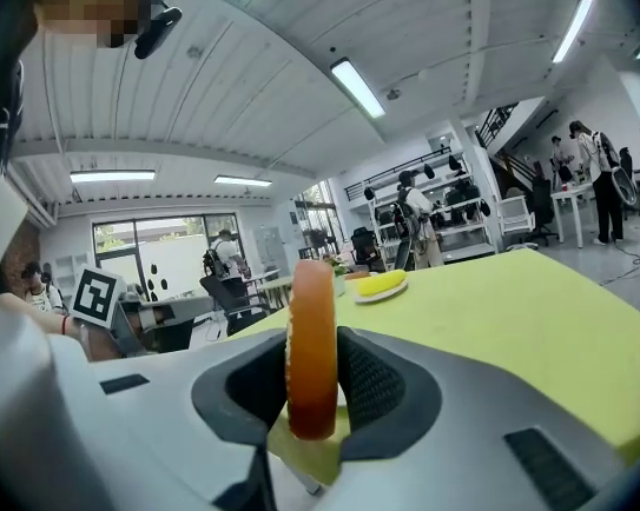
Where in the image can you see a banana?

(x=383, y=285)

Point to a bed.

not in frame

In the actual world, the point at (x=468, y=217) is how far from the point at (x=215, y=132)? I need it in m.

4.07 m

